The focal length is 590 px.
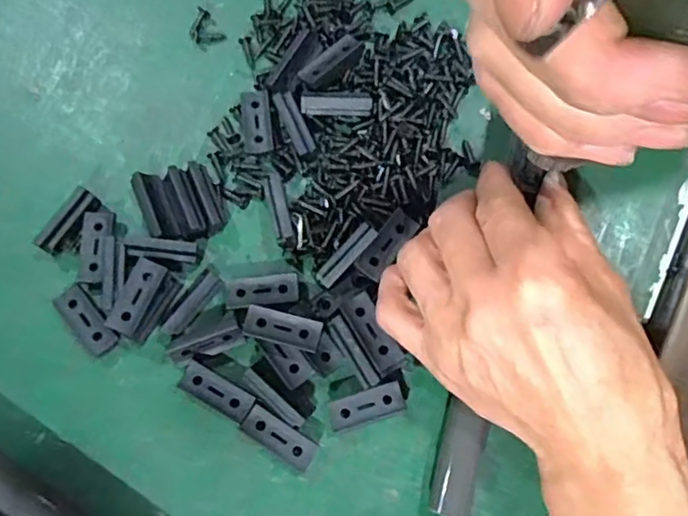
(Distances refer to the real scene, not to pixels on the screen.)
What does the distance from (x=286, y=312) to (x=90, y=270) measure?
3.84 inches

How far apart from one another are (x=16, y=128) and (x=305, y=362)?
194 mm

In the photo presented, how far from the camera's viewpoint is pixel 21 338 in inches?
11.00

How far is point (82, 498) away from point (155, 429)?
1.64 inches

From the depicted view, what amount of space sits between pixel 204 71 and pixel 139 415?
0.583 ft

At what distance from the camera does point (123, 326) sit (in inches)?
10.53

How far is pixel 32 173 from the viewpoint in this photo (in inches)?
11.95

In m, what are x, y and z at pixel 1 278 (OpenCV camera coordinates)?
(-0.167, 0.010, 0.289)

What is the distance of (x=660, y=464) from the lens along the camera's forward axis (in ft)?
0.675

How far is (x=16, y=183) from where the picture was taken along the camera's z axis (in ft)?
0.992

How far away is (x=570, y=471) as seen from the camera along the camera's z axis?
8.64 inches

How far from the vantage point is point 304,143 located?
291 mm

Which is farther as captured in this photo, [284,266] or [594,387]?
[284,266]

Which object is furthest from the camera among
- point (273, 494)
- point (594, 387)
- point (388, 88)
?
point (388, 88)

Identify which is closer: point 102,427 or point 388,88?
point 102,427

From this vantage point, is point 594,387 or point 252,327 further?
point 252,327

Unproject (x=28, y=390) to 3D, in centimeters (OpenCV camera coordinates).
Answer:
(-14.6, 6.1, 27.5)

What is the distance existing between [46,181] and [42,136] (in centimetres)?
2.5

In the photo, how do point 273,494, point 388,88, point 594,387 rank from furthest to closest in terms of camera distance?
point 388,88 → point 273,494 → point 594,387

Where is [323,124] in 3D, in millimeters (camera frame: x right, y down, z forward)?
(-11, -68, 304)

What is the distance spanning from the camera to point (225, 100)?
310 millimetres

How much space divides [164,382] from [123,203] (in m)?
0.092

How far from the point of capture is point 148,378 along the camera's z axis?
10.90 inches
